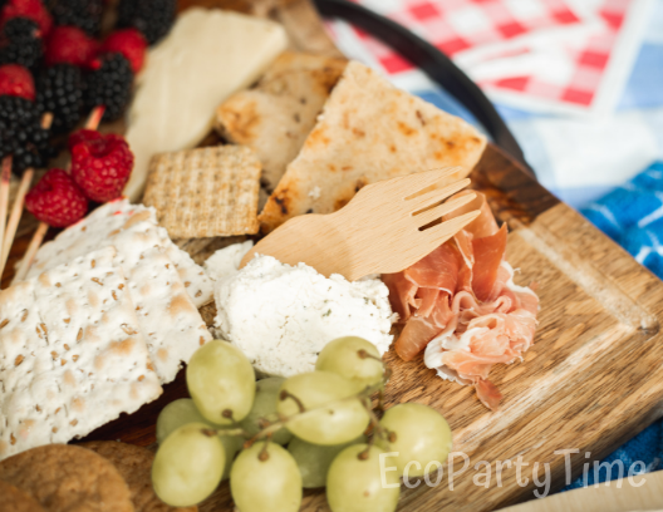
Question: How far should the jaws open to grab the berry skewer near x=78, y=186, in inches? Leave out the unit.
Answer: 0.9

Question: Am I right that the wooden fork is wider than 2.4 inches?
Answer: no

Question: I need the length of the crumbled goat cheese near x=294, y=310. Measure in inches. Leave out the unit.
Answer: 2.2

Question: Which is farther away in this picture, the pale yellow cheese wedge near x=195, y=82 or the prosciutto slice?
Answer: pale yellow cheese wedge

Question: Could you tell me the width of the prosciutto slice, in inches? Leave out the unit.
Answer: 1.9

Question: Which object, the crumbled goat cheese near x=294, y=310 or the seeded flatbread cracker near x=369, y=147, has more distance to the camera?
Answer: seeded flatbread cracker

